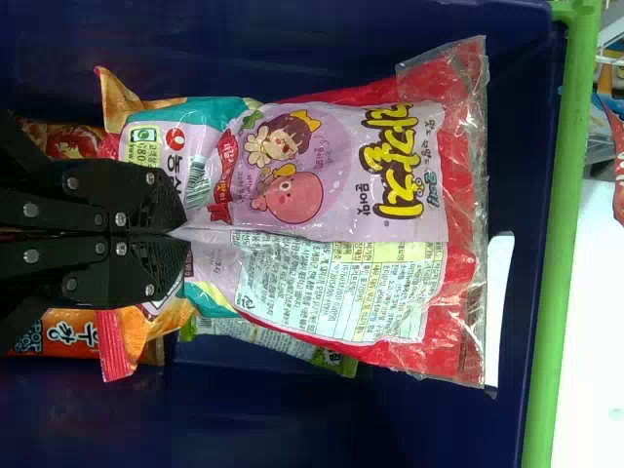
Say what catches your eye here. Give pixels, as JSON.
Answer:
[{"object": "snack bag", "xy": [321, 180]}]

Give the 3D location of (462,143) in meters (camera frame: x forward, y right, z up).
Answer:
(0.145, 0.056, 0.033)

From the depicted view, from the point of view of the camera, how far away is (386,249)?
14.0 cm

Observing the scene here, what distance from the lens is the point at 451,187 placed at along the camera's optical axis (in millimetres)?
145

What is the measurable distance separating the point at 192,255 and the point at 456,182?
108 mm

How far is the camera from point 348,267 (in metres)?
0.141

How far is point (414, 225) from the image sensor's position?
141 mm

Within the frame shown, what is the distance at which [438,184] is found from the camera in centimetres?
14.5

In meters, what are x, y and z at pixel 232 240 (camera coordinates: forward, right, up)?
(0.146, -0.032, -0.003)

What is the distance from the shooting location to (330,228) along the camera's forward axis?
139 millimetres

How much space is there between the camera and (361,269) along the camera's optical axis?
0.142 meters

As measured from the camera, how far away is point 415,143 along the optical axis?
0.475ft
